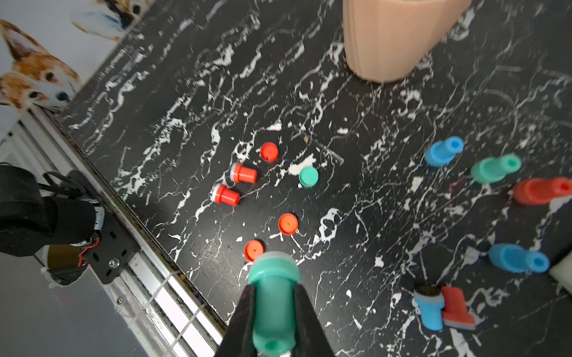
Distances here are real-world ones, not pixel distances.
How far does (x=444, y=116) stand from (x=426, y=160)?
6.4 centimetres

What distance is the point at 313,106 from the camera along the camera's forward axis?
30.2 cm

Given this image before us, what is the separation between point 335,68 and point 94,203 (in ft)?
1.41

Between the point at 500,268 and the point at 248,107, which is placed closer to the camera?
the point at 500,268

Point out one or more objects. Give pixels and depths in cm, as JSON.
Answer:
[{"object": "teal stamp", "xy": [274, 275], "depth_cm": 8.9}, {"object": "loose teal cap", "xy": [309, 176], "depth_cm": 27.7}]

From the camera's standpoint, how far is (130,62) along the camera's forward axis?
39.1cm

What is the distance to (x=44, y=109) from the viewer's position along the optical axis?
0.44 meters

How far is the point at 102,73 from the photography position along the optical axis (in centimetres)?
40.0

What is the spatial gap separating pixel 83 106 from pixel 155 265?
335 millimetres

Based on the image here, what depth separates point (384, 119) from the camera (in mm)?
279

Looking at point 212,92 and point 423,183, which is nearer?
point 423,183

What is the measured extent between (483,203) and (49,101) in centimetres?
79.2

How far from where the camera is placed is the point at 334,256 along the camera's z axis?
0.25m

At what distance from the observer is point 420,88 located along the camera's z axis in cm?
27.9

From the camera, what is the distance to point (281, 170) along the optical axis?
290 mm

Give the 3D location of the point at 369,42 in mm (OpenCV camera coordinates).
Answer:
(105, -147, 228)

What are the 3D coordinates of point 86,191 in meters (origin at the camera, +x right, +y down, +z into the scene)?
(-0.330, 0.016, 0.344)

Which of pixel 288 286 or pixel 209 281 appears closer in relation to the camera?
pixel 288 286
